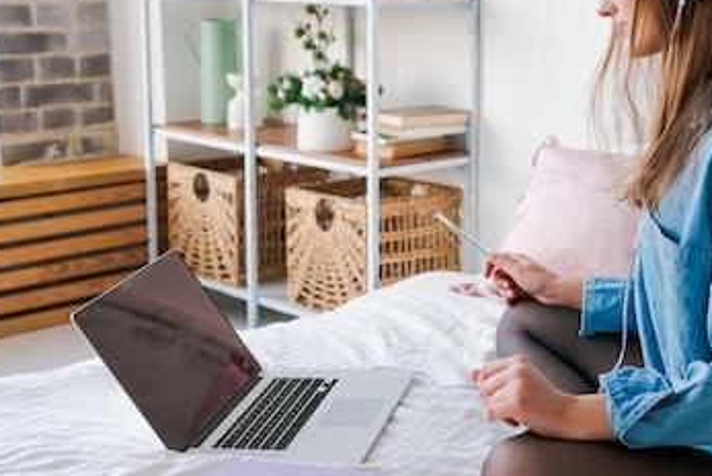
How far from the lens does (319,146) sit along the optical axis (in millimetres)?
3616

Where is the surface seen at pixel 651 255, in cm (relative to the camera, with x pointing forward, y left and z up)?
(164, -38, -2)

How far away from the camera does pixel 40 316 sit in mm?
4121

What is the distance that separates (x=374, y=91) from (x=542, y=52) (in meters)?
0.46

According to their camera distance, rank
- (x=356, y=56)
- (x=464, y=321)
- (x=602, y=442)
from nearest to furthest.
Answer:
(x=602, y=442), (x=464, y=321), (x=356, y=56)

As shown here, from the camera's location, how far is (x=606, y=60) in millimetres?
1698

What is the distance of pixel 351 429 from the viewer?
6.27ft

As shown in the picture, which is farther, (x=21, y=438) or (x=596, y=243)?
(x=596, y=243)

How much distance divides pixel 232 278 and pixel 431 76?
2.91 ft

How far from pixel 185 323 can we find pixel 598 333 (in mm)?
652

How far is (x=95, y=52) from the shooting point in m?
4.48

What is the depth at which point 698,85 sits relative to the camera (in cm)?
156

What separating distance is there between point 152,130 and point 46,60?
49 cm

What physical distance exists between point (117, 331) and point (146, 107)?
2.33 metres

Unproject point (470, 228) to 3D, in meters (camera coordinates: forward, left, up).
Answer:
(3.64, -0.32, 0.03)

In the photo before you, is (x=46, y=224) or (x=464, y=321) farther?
(x=46, y=224)

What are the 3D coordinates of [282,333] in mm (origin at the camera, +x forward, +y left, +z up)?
(2426, 137, -177)

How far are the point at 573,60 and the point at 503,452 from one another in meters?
1.88

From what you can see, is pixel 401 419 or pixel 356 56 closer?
pixel 401 419

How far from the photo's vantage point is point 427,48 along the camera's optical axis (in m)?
3.71

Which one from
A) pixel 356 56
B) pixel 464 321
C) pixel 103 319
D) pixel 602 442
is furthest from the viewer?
pixel 356 56

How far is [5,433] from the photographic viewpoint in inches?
75.5

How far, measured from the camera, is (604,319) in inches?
78.9
